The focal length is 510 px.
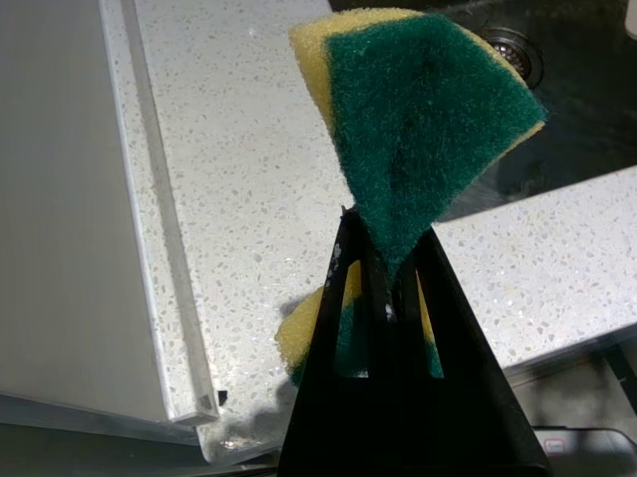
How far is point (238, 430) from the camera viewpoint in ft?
0.96

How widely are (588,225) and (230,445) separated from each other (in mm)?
262

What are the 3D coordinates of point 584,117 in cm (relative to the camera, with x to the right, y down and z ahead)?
(34.1, -15.5, 63.4)

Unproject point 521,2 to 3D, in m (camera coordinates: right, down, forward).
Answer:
(0.292, -0.339, 0.716)

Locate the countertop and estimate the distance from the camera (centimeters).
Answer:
(245, 189), 35.5 centimeters

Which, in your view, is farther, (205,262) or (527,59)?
(527,59)

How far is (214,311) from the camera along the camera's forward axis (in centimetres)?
32.0

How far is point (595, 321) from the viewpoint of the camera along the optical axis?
0.30 metres

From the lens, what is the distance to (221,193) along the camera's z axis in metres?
0.35

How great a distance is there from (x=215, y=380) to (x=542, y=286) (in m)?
0.21

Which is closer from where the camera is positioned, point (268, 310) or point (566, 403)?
point (268, 310)

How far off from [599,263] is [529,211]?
53mm

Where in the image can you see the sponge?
(416, 119)

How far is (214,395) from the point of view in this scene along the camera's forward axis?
29.5cm

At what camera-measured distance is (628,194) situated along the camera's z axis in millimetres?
331

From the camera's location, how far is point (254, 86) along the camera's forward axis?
0.39 metres

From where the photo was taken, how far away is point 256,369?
30.6cm

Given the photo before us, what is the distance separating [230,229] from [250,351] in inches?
3.29

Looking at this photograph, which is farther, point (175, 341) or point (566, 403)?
point (566, 403)
